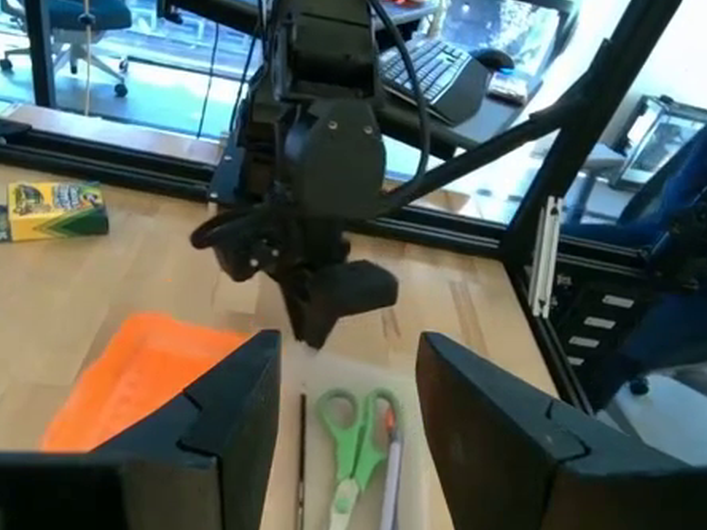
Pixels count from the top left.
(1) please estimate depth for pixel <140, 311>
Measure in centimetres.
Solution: The camera is 49.2 centimetres from pixel <140, 311>.
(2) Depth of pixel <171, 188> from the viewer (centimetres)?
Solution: About 65.4 centimetres.
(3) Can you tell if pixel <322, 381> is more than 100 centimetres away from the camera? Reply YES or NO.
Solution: NO
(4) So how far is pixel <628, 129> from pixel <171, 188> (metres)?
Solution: Just about 3.011 metres.
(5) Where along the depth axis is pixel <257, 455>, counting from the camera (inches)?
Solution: It's 3.1 inches away.
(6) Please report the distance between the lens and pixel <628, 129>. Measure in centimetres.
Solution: Its depth is about 301.1 centimetres.
